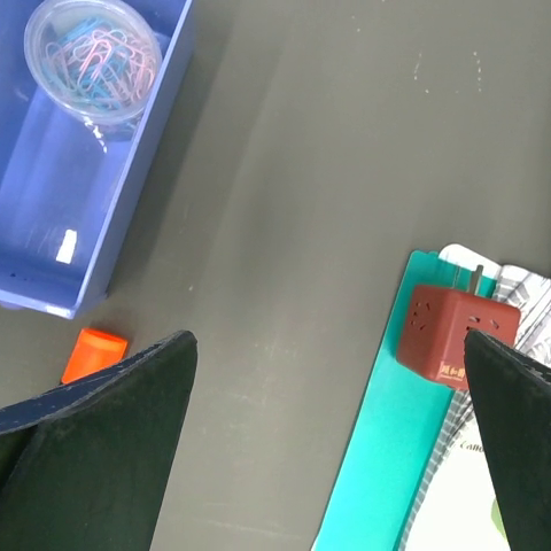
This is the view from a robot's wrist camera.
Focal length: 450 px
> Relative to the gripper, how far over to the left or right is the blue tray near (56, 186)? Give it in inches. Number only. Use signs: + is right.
-6.4
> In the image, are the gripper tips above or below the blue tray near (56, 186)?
below
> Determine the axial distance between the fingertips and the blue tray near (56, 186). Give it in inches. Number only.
5.1
